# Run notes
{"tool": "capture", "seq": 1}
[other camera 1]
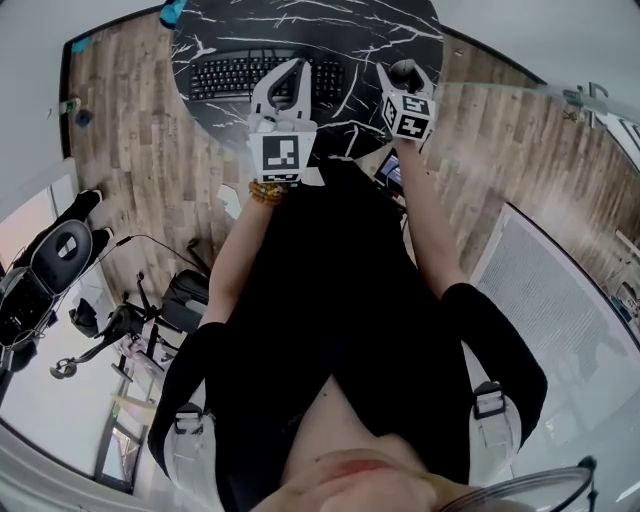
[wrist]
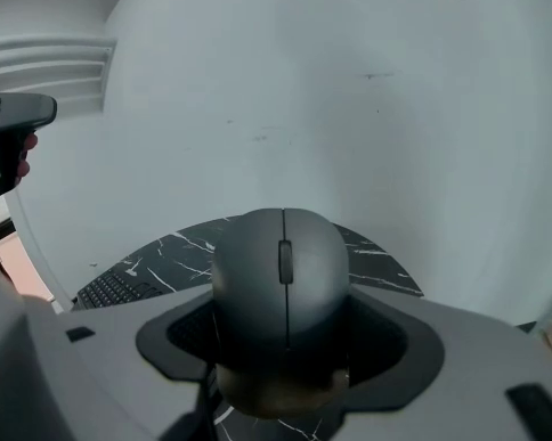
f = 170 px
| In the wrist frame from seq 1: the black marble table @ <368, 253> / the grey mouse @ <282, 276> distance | 37 cm |
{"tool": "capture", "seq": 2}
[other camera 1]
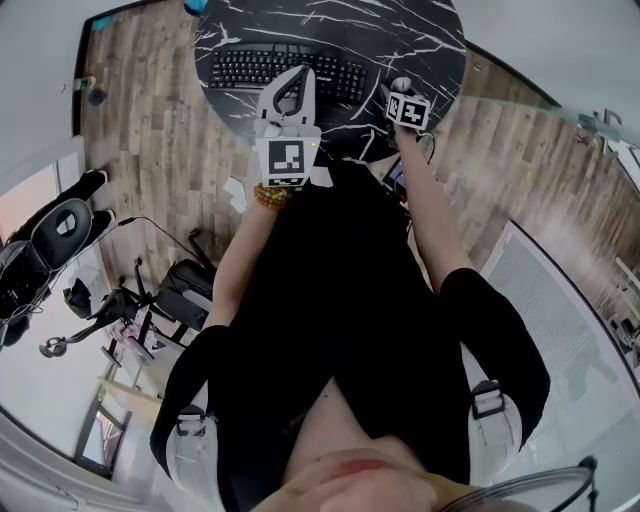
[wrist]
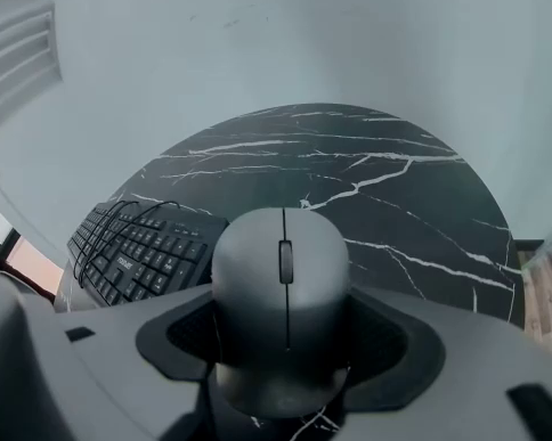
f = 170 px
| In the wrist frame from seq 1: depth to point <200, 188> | 78 cm |
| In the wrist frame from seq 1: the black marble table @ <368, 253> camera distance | 38 cm |
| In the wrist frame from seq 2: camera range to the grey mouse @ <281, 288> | 8 cm |
